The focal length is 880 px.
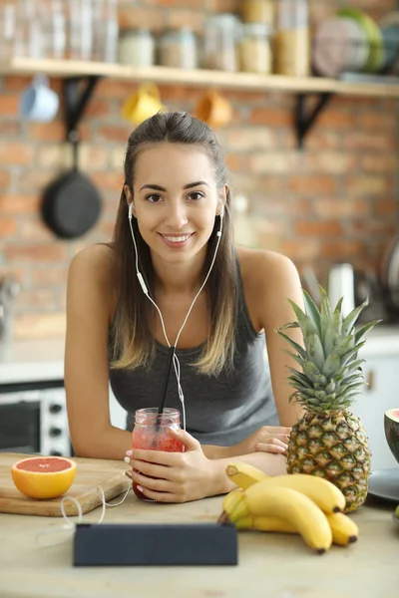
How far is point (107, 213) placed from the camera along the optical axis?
3.39 metres

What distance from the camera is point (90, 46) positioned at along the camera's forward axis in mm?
3094

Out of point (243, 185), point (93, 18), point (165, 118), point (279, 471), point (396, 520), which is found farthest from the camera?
point (243, 185)

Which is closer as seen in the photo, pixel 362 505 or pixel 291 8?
pixel 362 505

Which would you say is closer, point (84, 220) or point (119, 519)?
point (119, 519)

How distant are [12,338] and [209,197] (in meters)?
1.60

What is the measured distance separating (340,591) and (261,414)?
112cm

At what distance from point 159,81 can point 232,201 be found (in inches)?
57.9

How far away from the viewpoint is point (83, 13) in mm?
3047

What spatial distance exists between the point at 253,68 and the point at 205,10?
0.36 m

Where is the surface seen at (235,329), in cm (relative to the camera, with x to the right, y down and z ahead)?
(8, 7, 198)

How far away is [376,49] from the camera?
355cm

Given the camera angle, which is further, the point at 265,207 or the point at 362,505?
the point at 265,207

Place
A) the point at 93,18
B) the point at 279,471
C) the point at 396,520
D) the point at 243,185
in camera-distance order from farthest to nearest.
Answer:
1. the point at 243,185
2. the point at 93,18
3. the point at 279,471
4. the point at 396,520

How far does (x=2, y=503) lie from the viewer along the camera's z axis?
136cm

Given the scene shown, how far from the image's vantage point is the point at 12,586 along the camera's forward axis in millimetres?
1060

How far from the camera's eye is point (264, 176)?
3.71 metres

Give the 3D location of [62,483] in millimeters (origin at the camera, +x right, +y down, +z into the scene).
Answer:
(-210, 284, 1354)

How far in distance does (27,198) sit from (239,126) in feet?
3.14

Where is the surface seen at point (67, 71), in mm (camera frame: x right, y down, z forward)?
(-451, -777, 3010)

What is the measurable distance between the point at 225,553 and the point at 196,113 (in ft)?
8.39

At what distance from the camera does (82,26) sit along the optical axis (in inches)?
120

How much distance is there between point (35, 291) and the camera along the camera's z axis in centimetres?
328
